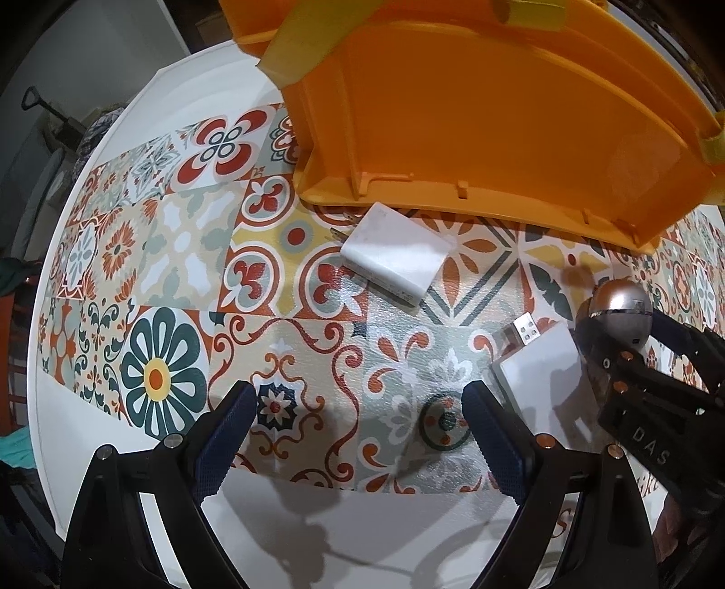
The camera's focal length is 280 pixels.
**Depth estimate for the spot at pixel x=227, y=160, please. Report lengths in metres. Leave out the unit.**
0.186

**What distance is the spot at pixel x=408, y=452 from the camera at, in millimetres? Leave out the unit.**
130

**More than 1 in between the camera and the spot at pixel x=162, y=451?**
Yes.

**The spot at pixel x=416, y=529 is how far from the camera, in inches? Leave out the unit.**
4.6

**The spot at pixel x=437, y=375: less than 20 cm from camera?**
Yes.

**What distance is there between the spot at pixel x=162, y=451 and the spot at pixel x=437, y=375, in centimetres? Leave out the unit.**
12.7

